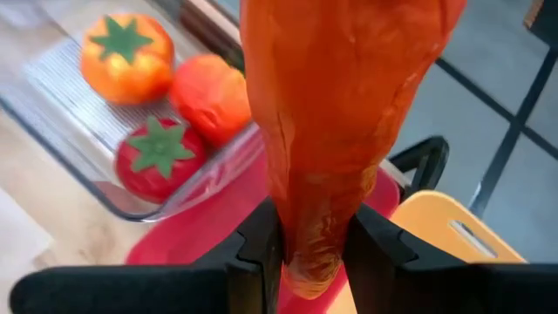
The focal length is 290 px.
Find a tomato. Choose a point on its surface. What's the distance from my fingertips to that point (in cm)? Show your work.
Where the fingertips would meet: pixel (309, 206), depth ~ 10.9 cm
Tomato: pixel (159, 158), depth ~ 20.4 cm
Ahead = object depth - fingertip depth = 20.4 - 10.9 = 9.5 cm
Right of the fingertips ~ -9.8 cm
Down from the fingertips ~ -1.8 cm
Distance = sqrt(ahead**2 + right**2 + down**2) = sqrt(9.5**2 + (-9.8)**2 + (-1.8)**2) = 13.8 cm
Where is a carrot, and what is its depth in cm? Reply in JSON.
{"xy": [342, 53], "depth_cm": 4.8}
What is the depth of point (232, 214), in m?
0.265
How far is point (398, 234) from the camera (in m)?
0.072
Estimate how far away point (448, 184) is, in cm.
132.5
